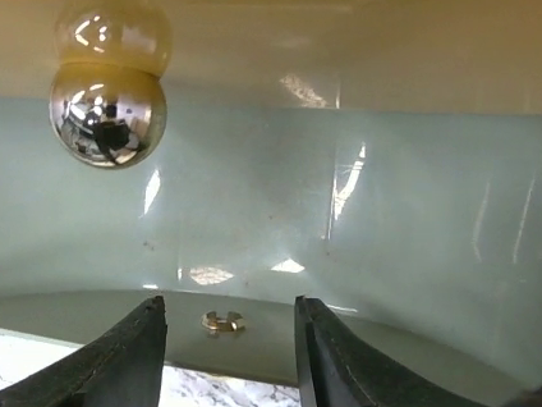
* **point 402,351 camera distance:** 18.6 cm.
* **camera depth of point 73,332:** 16.3 cm.
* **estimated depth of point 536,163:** 18.6 cm.
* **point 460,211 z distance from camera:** 20.3 cm.
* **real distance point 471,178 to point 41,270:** 17.7 cm.
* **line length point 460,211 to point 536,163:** 3.2 cm.
